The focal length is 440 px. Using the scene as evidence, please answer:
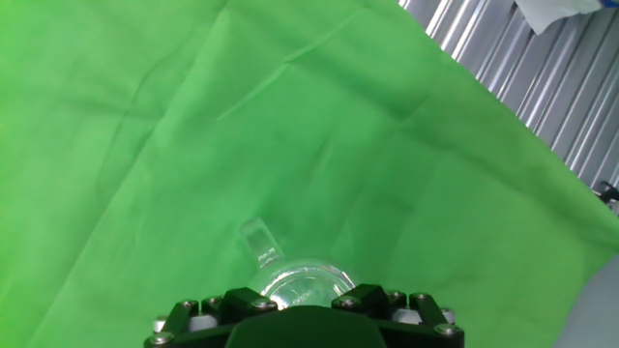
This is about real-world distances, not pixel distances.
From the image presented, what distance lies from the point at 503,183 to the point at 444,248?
9.9 cm

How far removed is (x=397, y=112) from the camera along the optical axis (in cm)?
37.6

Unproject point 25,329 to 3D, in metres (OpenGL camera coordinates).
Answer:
(-0.175, -0.097, -0.266)

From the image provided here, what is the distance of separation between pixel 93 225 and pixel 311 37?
7.67 inches

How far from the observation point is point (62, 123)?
9.93 inches

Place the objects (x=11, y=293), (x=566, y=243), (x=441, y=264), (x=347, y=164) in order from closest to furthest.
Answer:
(x=11, y=293) → (x=347, y=164) → (x=441, y=264) → (x=566, y=243)

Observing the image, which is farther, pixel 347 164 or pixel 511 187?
pixel 511 187

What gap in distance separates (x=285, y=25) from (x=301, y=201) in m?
0.134

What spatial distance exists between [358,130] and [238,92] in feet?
0.358

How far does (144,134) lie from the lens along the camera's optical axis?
27.7 cm

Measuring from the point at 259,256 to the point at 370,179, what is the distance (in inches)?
4.60

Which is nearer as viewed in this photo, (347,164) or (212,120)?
(212,120)

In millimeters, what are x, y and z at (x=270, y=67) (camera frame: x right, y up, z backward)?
(-30, 73, -309)

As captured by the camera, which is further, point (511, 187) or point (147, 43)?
point (511, 187)

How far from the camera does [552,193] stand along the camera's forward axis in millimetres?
505

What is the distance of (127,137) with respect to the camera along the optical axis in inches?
10.70

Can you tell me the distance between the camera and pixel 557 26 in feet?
1.541

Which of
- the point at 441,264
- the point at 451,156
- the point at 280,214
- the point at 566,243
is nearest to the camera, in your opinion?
the point at 280,214

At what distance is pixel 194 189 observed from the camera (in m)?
0.301

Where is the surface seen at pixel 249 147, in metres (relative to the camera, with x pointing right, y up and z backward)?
(-0.046, 0.016, -0.315)

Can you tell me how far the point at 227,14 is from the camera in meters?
0.285

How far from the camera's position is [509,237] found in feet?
1.646

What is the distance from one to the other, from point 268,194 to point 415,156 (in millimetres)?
148
